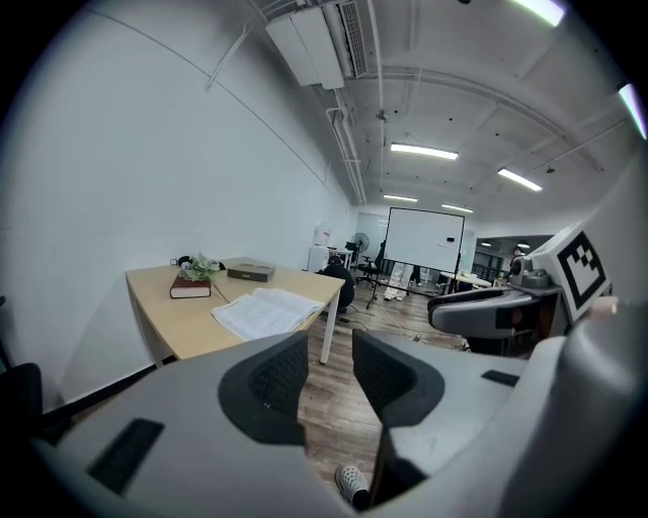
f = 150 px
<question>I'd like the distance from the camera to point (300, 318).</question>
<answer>~18.3 inches</answer>
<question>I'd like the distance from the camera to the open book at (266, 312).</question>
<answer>~18.4 inches</answer>
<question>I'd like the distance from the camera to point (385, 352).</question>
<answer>~2.5 inches</answer>
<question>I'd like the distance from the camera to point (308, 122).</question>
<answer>~78.5 inches</answer>
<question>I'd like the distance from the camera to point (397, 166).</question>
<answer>~175.8 inches</answer>
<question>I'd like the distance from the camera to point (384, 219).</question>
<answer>~216.3 inches</answer>
